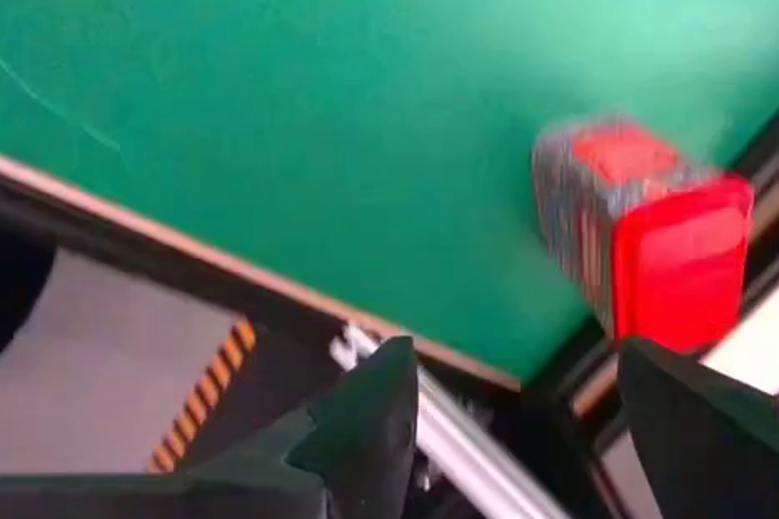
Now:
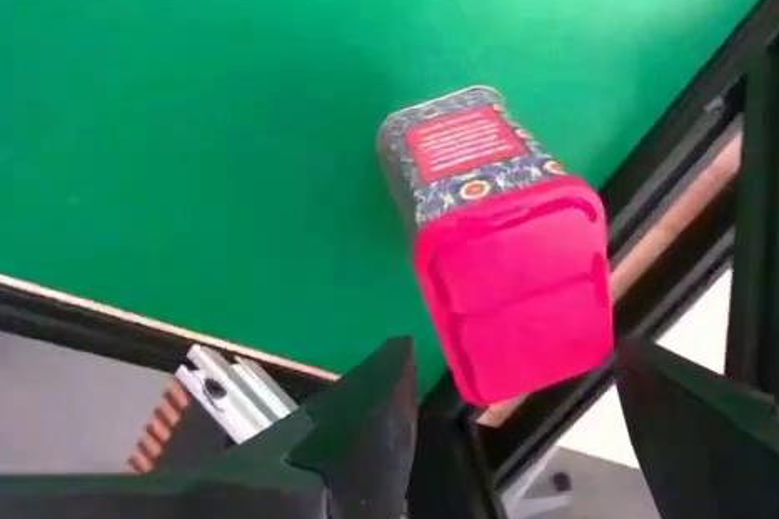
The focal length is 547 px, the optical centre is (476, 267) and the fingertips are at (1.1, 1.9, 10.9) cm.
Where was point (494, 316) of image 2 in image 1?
[662, 287]
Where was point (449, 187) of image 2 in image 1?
[632, 188]
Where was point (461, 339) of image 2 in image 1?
[635, 304]
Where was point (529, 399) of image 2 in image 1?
[614, 385]
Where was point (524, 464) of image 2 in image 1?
[612, 444]
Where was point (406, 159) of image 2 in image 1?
[581, 167]
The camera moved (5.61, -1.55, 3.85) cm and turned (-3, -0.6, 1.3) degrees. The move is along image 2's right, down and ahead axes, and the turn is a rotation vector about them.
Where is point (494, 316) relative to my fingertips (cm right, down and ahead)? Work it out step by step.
In image 1: (662, 287)
Lens distortion: small
Corrected for the turn = (662, 287) rotated by (3, 0.6, -1.3) degrees = (668, 254)
Parallax in x = 668 − 494 = 174 px
Pixels from centre = 668 − 476 = 192 px
Depth = (focal length × move right − pixels from centre × move ahead) ÷ parallax = (547 × 5.61 − 192 × 3.85) ÷ 174 = (3068.67 − 739.2) ÷ 174 = 2329.47 ÷ 174 = 13.4 cm
Right of the camera = (x − centre x) × depth ÷ focal length = (494 − 476) × 13.4 ÷ 547 = 0.4 cm
Down from the camera = (y − centre y) × depth ÷ focal length = (316 − 267) × 13.4 ÷ 547 = 1.2 cm
Offset = (right, down, depth) − fingertips = (0.4, 1.2, 13.4) − (1.1, 1.9, 10.9) = (-0.7, -0.7, 2.5) cm
Would closing now pinch that exact spot? no
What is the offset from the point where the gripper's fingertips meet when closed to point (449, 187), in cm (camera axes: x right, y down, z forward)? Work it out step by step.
In image 1: (632, 188)
Lens distortion: small
Corrected for the turn = (632, 188) rotated by (3, 0.6, -1.3) degrees = (637, 155)
Parallax in x = 637 − 449 = 188 px
Pixels from centre = 637 − 476 = 161 px
Depth = (focal length × move right − pixels from centre × move ahead) ÷ parallax = (547 × 5.61 − 161 × 3.85) ÷ 188 = (3068.67 − 619.85) ÷ 188 = 2448.82 ÷ 188 = 13.0 cm
Right of the camera = (x − centre x) × depth ÷ focal length = (449 − 476) × 13.0 ÷ 547 = -0.6 cm
Down from the camera = (y − centre y) × depth ÷ focal length = (187 − 267) × 13.0 ÷ 547 = -1.9 cm
Offset = (right, down, depth) − fingertips = (-0.6, -1.9, 13.0) − (1.1, 1.9, 10.9) = (-1.7, -3.8, 2.1) cm
Would closing now pinch that exact spot? no
